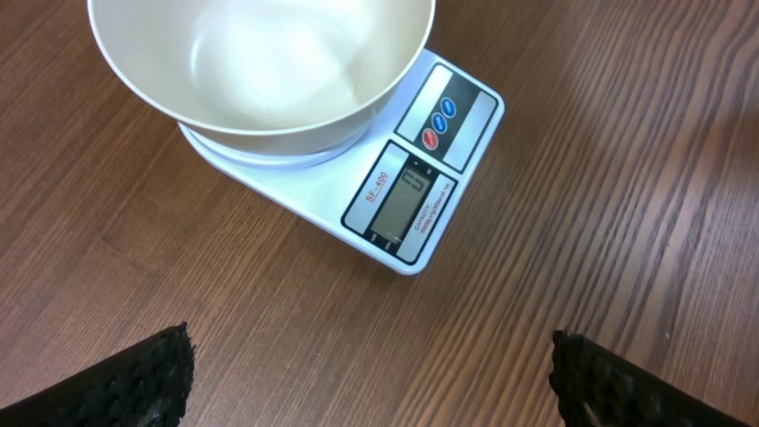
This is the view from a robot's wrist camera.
How big is the gap between the gripper tips and the scale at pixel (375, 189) (cm)?
=> 16.6 cm
